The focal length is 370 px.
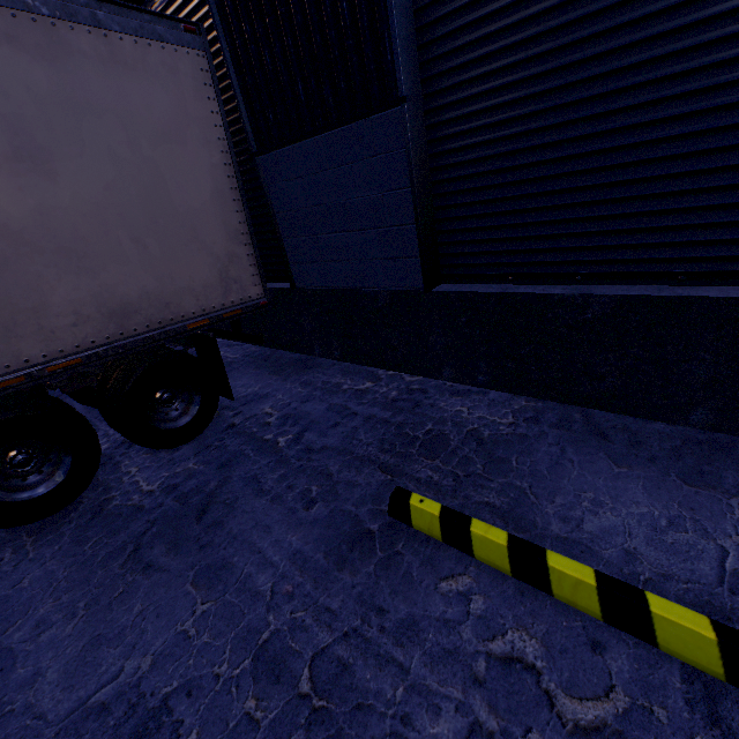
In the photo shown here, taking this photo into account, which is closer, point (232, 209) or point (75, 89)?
point (75, 89)

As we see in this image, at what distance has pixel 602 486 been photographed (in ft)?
9.00

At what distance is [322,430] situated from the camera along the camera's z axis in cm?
404

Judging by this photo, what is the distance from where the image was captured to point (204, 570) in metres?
2.59

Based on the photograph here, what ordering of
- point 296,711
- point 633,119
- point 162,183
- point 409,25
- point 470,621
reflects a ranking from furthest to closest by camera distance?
point 162,183 → point 409,25 → point 633,119 → point 470,621 → point 296,711

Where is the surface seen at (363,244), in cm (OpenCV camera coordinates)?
(-6, -128, 378)

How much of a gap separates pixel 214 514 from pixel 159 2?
5.66m

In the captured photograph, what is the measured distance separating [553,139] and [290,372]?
4.31 metres

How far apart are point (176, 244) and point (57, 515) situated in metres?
2.79

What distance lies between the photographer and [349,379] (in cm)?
513

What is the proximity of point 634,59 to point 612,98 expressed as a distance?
193mm

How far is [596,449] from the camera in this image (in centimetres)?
311

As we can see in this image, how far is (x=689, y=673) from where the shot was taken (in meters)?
1.68

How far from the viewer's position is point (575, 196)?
2.66m

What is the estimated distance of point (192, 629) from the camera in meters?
2.22

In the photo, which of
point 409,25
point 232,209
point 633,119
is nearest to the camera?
point 633,119

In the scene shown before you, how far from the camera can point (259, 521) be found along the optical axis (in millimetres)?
2941

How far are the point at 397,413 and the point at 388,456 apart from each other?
747mm

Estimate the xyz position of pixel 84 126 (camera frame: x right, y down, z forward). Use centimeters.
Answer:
(-238, -204, 310)

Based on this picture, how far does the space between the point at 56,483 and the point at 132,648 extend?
1.95 m

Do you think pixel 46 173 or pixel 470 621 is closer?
pixel 470 621

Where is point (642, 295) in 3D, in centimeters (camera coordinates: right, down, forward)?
(186, -51, 251)
